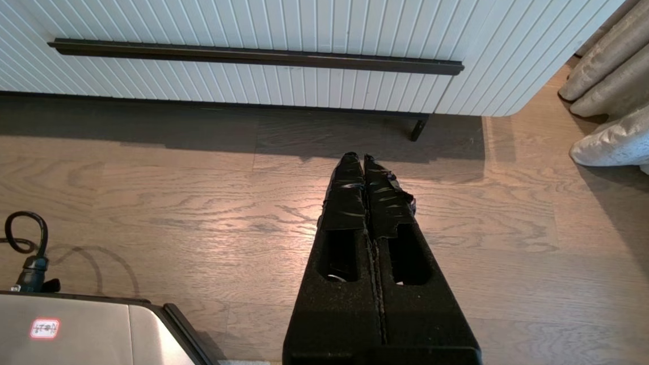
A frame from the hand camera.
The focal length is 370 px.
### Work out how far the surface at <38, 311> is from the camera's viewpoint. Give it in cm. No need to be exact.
42 centimetres

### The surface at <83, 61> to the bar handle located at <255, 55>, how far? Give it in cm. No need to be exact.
29 centimetres

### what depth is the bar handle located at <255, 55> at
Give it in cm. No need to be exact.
53 centimetres

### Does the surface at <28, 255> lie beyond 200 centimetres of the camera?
no

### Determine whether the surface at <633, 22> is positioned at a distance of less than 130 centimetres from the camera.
yes

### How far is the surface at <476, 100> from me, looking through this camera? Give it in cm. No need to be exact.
61 centimetres

